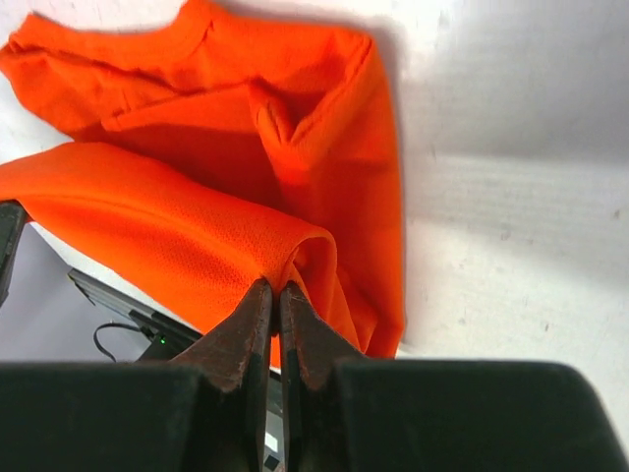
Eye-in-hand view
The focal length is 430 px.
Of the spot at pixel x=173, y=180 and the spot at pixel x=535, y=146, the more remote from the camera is the spot at pixel x=173, y=180.
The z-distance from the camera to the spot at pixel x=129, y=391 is 3cm.
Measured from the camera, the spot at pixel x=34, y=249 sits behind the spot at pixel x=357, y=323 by 46cm.
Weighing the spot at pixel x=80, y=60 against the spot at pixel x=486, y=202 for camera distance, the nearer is the spot at pixel x=486, y=202.
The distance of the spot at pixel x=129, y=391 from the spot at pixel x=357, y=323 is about 18cm.
